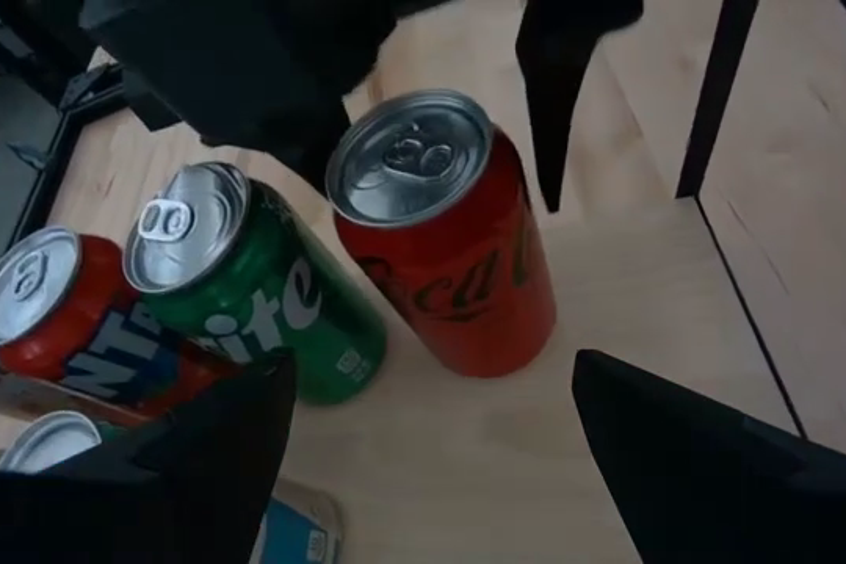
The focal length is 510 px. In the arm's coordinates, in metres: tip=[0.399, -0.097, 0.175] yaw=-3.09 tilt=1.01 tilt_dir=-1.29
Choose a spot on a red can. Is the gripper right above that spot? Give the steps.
Red can: at (426, 180)
Going straight down, the gripper lands at: (526, 504)
Error right in the image ~ -0.002 m
Error up in the image ~ 0.068 m
Image right, in the arm's axes = (cos(yaw), sin(yaw)) = (cos(-3.09), sin(-3.09)) = (-0.999, -0.052)
Image up, in the arm's axes = (-sin(yaw), cos(yaw)) = (0.052, -0.999)
Move = error right * image right + error up * image up = -0.002 * (-0.999, -0.052) + 0.068 * (0.052, -0.999) = (0.006, -0.068) m
Target = tip + move = (0.399, -0.097) + (0.006, -0.068) = (0.405, -0.165) m
Length of the move = sqrt(0.006**2 + (-0.068)**2) = 0.068 m
Lined up (within 0.02 m)? 0.068 >= 0.02, so no
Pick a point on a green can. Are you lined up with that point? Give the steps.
Green can: at (245, 284)
Going straight down, the gripper lands at: (526, 504)
Error right in the image ~ -0.069 m
Error up in the image ~ 0.052 m
Image right, in the arm's axes = (cos(yaw), sin(yaw)) = (cos(-3.09), sin(-3.09)) = (-0.999, -0.052)
Image up, in the arm's axes = (-sin(yaw), cos(yaw)) = (0.052, -0.999)
Move = error right * image right + error up * image up = -0.069 * (-0.999, -0.052) + 0.052 * (0.052, -0.999) = (0.072, -0.048) m
Target = tip + move = (0.399, -0.097) + (0.072, -0.048) = (0.471, -0.145) m
Length of the move = sqrt(0.072**2 + (-0.048)**2) = 0.087 m
Lined up (within 0.02 m)? 0.087 >= 0.02, so no
